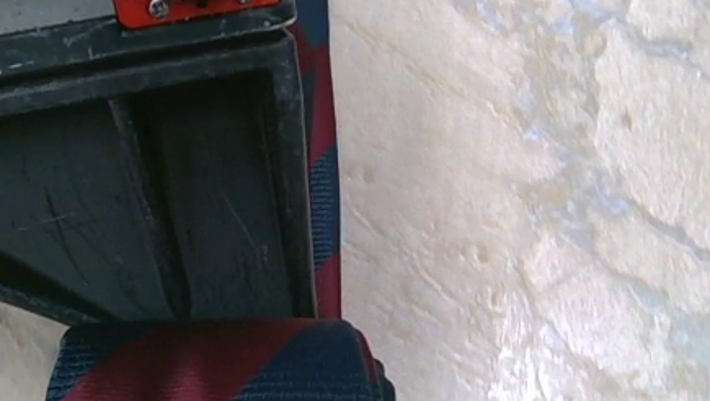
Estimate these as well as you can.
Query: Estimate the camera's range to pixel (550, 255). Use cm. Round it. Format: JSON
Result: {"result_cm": 18}
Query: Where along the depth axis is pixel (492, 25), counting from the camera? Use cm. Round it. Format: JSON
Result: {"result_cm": 21}
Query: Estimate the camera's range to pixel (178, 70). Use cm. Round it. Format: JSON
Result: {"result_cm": 8}
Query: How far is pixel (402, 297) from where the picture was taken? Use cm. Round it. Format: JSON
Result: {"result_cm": 17}
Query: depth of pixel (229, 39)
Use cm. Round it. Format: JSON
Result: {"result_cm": 9}
